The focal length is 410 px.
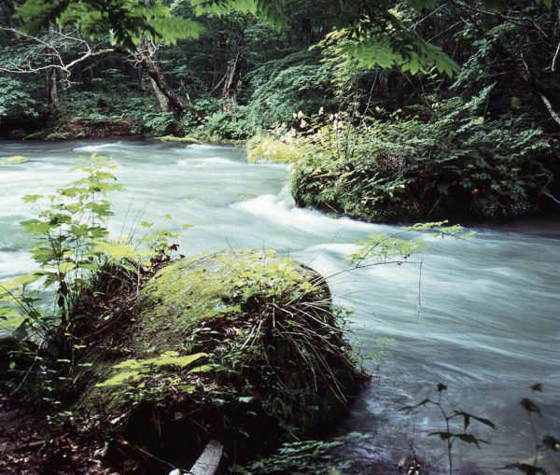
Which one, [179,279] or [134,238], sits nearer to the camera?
[179,279]

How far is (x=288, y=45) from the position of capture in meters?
21.4

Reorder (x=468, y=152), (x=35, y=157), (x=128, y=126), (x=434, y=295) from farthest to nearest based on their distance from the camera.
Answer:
(x=128, y=126), (x=35, y=157), (x=468, y=152), (x=434, y=295)

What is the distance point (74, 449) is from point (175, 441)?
50 cm

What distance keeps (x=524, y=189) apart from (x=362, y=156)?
319 cm

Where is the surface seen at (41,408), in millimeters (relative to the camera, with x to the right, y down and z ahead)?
(-1409, 1009, 2410)

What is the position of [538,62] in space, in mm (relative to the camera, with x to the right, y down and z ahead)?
(5725, -3893, 9047)

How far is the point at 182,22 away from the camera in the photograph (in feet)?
5.17

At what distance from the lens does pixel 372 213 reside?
7.80 metres

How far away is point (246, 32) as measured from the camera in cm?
1961

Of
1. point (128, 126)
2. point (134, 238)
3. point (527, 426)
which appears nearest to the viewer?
point (527, 426)

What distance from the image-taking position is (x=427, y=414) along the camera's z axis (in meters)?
2.71

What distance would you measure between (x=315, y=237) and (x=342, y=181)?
1466mm

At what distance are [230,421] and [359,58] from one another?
1871 millimetres

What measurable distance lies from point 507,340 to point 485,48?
6.91 meters

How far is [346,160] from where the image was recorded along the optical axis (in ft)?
26.5

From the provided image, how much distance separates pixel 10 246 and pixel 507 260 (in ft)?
24.1

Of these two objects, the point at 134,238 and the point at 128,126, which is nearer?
the point at 134,238

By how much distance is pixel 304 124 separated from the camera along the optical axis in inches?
364

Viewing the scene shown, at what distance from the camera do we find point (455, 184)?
310 inches

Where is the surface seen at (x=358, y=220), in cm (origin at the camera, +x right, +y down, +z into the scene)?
(153, -33, 793)

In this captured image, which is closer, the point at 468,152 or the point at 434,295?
the point at 434,295

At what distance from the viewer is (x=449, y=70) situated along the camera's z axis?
1.66 meters
